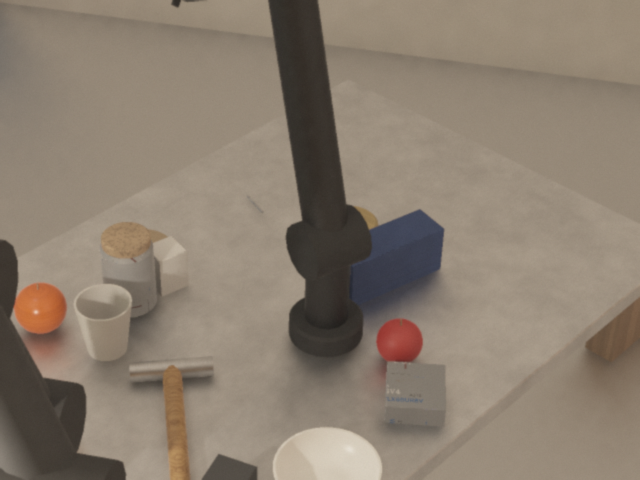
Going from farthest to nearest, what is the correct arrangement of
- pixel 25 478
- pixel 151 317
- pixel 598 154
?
pixel 598 154 → pixel 151 317 → pixel 25 478

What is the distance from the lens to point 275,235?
2.030 metres

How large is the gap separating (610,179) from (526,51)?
61.2cm

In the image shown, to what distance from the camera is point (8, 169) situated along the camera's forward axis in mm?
3658

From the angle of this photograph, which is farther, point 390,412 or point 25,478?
point 390,412

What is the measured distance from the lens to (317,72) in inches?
64.49

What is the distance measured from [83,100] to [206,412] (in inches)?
93.42

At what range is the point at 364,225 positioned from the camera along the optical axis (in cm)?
173.9

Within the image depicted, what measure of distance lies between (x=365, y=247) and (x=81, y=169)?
2.061 m

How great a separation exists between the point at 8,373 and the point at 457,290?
0.879m

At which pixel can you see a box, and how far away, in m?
(415, 394), 1.720 m

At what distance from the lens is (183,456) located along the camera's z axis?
5.366ft

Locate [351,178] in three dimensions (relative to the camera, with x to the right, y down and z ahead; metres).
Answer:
(0.051, -0.099, 2.154)

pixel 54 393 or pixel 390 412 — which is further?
pixel 390 412

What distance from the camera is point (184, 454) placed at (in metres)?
1.639

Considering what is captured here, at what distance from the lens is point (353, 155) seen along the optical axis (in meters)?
2.207

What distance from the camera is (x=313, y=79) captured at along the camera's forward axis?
163.8cm

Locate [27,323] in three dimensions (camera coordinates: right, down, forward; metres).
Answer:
(-0.396, 0.113, 1.808)

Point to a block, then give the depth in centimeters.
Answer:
[170, 266], 188.8 centimeters
